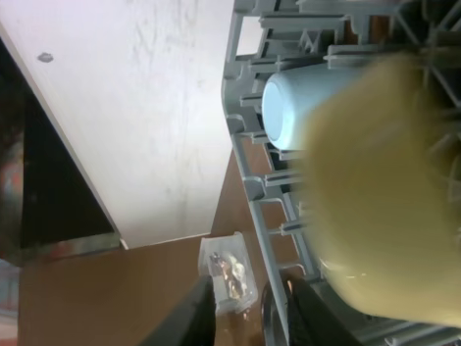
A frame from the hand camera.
[INFO] the light-blue cup ahead of fingertips along the gripper's pointing direction: 16 centimetres
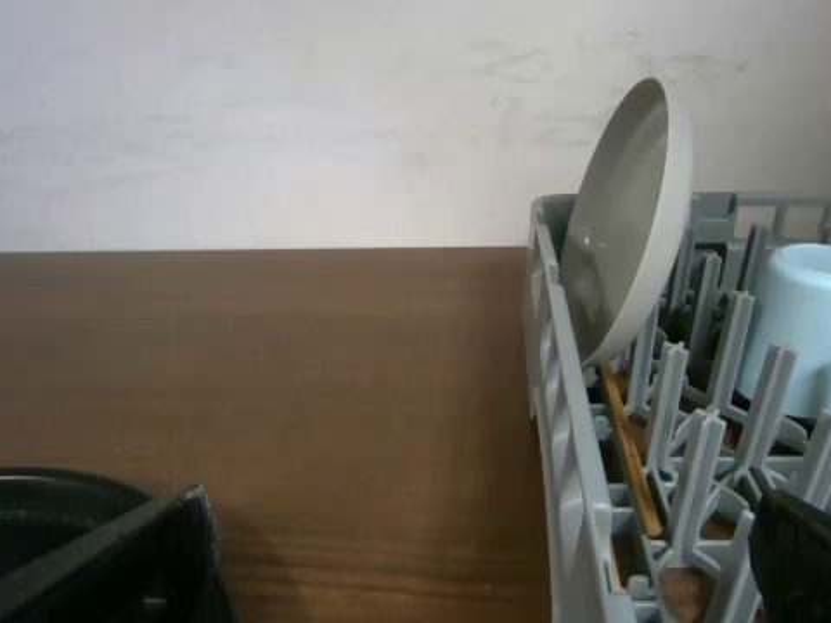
[INFO] the light-blue cup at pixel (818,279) ahead of fingertips along the gripper's pointing direction: 21 centimetres
